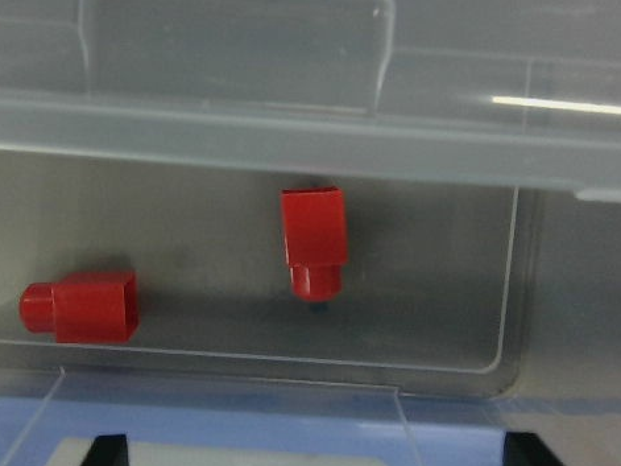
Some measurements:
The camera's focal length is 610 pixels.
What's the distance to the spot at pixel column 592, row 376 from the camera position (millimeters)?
roughly 351 millimeters
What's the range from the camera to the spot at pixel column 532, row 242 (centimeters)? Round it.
roughly 33 centimeters
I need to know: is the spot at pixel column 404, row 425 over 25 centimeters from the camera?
yes
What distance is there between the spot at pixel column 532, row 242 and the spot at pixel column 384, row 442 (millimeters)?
roughly 132 millimeters
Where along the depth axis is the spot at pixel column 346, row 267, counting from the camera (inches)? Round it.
roughly 13 inches
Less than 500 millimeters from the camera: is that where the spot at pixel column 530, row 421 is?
yes
